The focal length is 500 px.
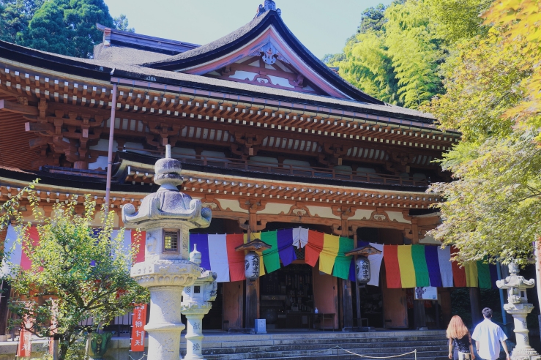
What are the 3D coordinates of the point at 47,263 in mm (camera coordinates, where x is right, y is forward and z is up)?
(-3815, 8622, -1438)

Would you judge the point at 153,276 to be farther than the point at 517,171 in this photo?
No

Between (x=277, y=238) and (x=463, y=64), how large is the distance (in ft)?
23.2

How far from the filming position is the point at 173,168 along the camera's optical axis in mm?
7781

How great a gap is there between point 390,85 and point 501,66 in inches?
848

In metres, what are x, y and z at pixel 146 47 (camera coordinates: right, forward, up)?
(-5.94, 24.23, 6.39)

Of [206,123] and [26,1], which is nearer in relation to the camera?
[206,123]

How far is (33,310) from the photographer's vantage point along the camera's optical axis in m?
8.62

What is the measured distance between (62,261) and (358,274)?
9443 millimetres

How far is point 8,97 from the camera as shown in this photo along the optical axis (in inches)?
527

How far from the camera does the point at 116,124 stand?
14.9 metres

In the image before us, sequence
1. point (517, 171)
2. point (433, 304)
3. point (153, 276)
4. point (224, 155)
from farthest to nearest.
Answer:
1. point (433, 304)
2. point (224, 155)
3. point (517, 171)
4. point (153, 276)

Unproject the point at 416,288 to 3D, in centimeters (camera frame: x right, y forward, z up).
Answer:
(485, 1649, -360)

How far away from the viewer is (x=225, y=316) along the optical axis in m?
16.3

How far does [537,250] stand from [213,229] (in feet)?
32.0

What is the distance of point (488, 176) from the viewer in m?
9.56

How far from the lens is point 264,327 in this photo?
45.8ft

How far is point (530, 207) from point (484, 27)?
10412 millimetres

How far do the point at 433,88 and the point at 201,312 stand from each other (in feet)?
73.0

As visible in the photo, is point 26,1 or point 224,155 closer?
point 224,155

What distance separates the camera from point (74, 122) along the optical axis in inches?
546

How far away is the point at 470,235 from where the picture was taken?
1098 cm

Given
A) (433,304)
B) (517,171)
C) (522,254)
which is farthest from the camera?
(433,304)
